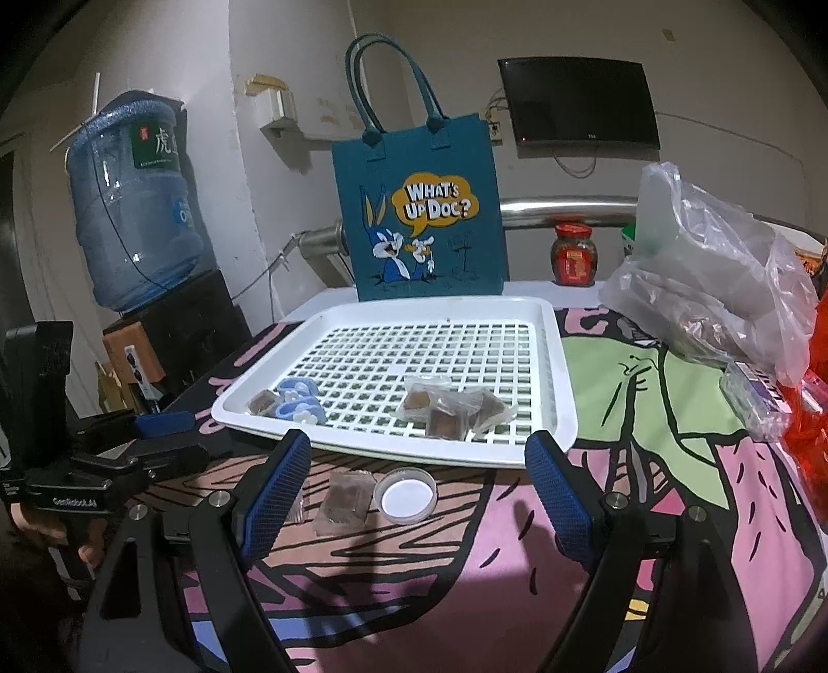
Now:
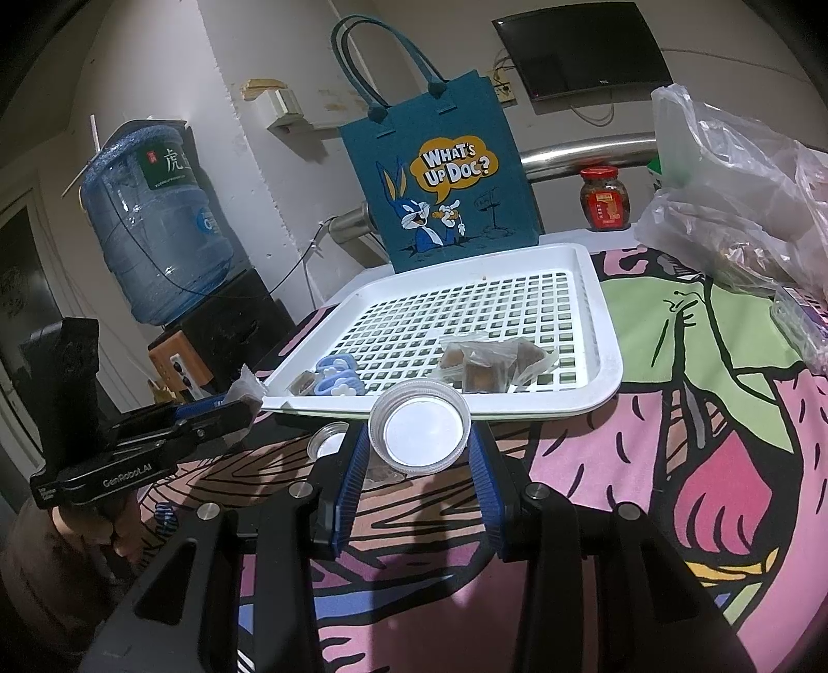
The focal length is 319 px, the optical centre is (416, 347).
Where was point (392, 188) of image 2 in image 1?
[370, 214]
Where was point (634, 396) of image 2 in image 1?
[584, 452]
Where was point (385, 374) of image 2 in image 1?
[345, 404]
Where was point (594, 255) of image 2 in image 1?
[557, 311]
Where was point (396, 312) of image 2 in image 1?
[357, 341]
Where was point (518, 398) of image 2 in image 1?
[478, 447]
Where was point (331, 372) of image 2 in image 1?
[292, 396]
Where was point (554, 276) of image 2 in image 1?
[517, 327]
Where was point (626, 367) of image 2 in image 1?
[580, 425]
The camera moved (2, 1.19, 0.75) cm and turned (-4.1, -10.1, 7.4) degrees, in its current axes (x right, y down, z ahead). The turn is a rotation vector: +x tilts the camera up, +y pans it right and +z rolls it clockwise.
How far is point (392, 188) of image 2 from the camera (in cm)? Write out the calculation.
Match in image 1: (370, 214)
Lens distortion: too large to triangulate
Depth by eye ≈ 48.6 cm
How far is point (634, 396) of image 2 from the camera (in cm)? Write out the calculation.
Match in image 1: (584, 452)
Lens distortion: too large to triangulate
Depth by eye ≈ 17.0 cm
